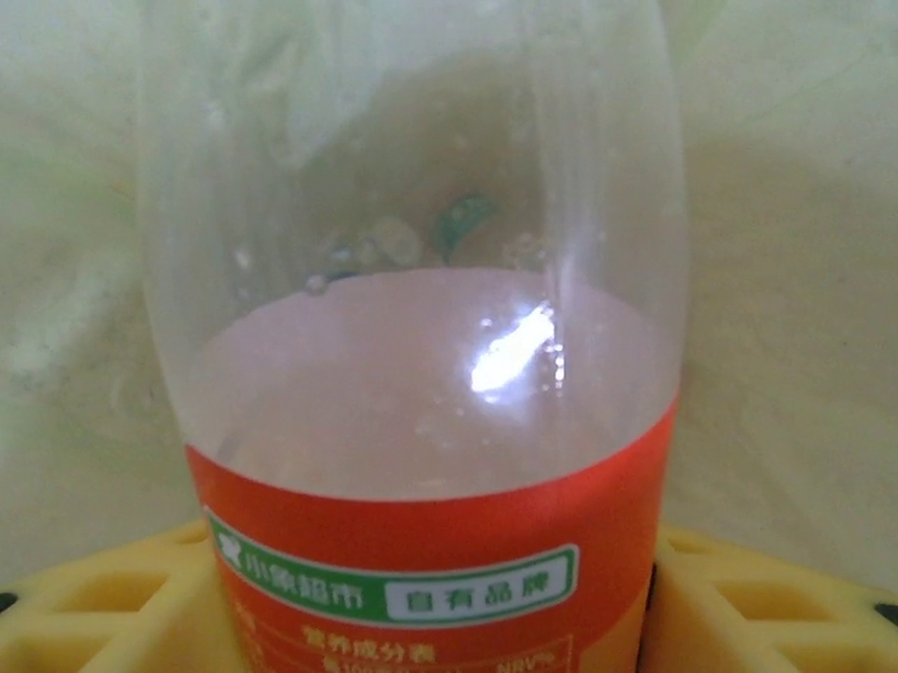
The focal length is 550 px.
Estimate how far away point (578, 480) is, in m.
0.054
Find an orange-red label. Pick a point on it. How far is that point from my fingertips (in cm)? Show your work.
Where the fingertips would meet: at (444, 542), depth ≈ 9.4 cm
Orange-red label: at (525, 581), depth ≈ 5.5 cm
Ahead = object depth - fingertip depth = 5.5 - 9.4 = -3.9 cm
Right of the fingertips ≈ 0.8 cm
Down from the fingertips ≈ -1.0 cm
Straight-line distance = √(ahead² + right² + down²) = √((-3.9)² + 0.8² + (-1.0)²) = 4.1 cm
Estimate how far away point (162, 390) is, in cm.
18.7
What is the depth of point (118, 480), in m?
0.184
